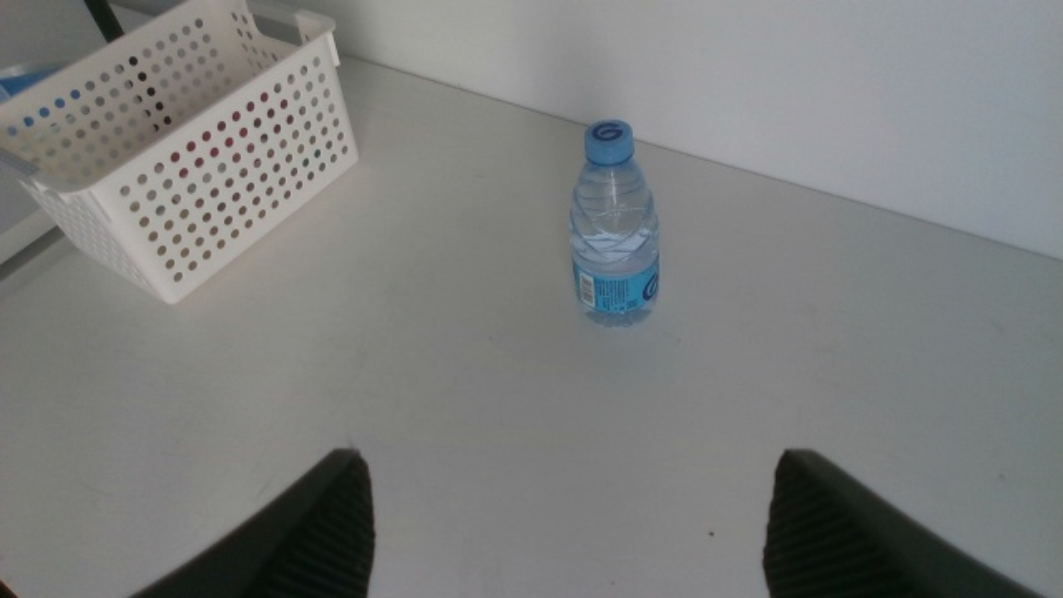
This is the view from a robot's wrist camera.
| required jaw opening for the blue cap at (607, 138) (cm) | 3 |
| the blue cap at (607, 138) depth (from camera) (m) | 0.49 |
